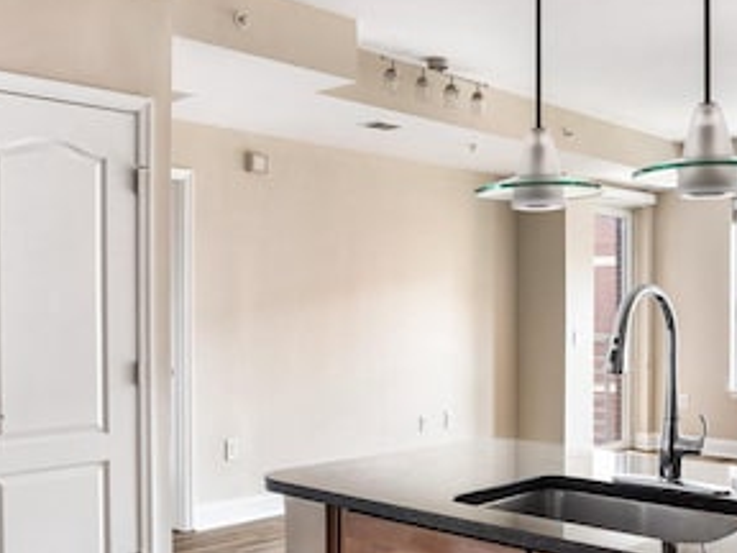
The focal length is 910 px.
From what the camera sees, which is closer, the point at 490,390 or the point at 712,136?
the point at 712,136

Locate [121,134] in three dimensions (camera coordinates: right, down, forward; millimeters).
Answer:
(-934, -536, 3412)

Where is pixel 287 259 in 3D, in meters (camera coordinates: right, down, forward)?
(-0.50, -0.10, 5.62)

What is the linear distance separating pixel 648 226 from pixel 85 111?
5819 mm

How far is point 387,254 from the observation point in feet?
20.6

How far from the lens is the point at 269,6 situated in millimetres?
3985

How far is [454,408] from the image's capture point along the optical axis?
685 centimetres

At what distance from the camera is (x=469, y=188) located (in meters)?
6.98

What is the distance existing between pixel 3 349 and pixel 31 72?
3.20 ft

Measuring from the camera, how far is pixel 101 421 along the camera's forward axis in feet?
11.0

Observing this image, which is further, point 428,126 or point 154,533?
point 428,126

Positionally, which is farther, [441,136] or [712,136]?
[441,136]

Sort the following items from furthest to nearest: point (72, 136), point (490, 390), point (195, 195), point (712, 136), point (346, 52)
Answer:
point (490, 390) → point (195, 195) → point (346, 52) → point (72, 136) → point (712, 136)

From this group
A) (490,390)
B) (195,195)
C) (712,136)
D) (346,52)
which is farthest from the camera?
(490,390)

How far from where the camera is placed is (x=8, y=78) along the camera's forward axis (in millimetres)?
3108

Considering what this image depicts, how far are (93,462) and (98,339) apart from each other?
0.45m

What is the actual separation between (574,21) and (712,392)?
4.33 metres

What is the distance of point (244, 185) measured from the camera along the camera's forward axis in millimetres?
5370

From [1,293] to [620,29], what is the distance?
3.13 m

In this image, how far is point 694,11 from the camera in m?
4.20

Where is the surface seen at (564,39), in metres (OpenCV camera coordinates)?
(1.00, -1.21, 4.66)

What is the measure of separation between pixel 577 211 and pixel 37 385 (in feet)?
16.3

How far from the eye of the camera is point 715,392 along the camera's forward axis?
7577 mm
